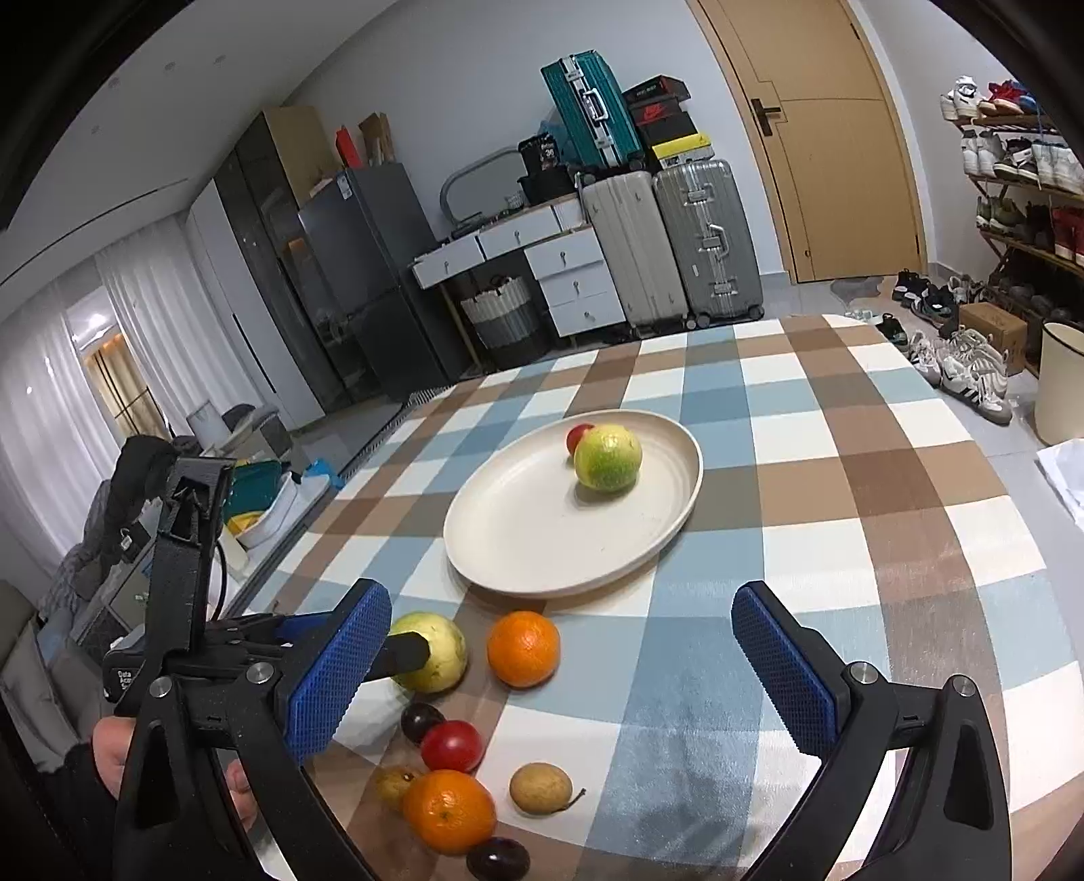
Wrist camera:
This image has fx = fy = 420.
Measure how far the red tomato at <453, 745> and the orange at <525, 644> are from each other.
Roughly 2.5 inches
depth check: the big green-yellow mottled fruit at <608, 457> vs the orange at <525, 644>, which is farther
The big green-yellow mottled fruit
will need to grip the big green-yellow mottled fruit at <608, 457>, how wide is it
Roughly 1.9 inches
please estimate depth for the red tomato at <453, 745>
Roughly 6.3 inches
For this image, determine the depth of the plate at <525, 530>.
Roughly 12.2 inches
